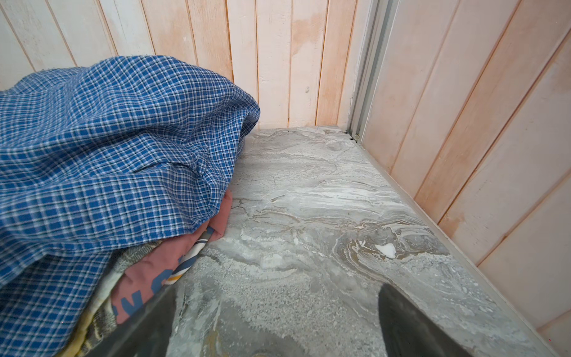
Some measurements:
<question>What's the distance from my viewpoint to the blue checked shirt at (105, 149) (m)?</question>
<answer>0.155 meters</answer>
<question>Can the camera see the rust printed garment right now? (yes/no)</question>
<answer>yes</answer>
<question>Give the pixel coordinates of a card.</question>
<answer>can't see any card</answer>
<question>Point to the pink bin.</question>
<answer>not in view</answer>
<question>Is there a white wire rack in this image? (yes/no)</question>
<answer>no</answer>
